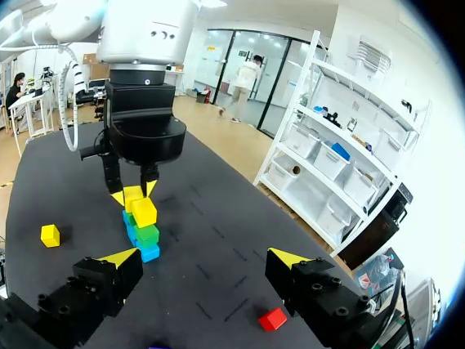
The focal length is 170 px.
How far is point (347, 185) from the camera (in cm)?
107.9
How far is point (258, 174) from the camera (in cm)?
175.1
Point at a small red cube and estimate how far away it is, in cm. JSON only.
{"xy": [273, 320], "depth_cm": 20.2}
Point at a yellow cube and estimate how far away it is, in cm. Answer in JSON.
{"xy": [144, 210], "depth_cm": 23.6}
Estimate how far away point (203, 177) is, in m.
0.479
